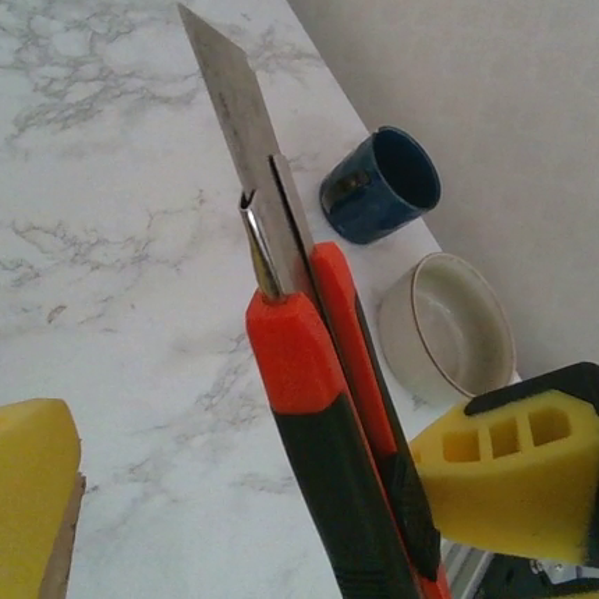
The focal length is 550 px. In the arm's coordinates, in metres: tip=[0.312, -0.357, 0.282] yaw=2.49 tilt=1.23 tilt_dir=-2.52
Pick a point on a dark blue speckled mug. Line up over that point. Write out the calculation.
Dark blue speckled mug: at (362, 181)
Going straight down, the gripper lands at: (335, 436)
Gap right in the picture ≈ 0.177 m
Gap up in the picture ≈ 0.304 m
Picture right, in the arm's axes = (cos(yaw), sin(yaw)) = (cos(2.49), sin(2.49)) = (-0.795, 0.606)
Picture up, in the arm's axes = (-sin(yaw), cos(yaw)) = (-0.606, -0.795)
Move = gap right × picture right + gap up × picture up = 0.177 × (-0.795, 0.606) + 0.304 × (-0.606, -0.795) = (-0.325, -0.134) m
Target = tip + move = (0.312, -0.357) + (-0.325, -0.134) = (-0.013, -0.491) m
Length of the move = √((-0.325)² + (-0.134)²) = 0.352 m
Already lined up (within 0.02 m)? 0.352 ≥ 0.02, so no
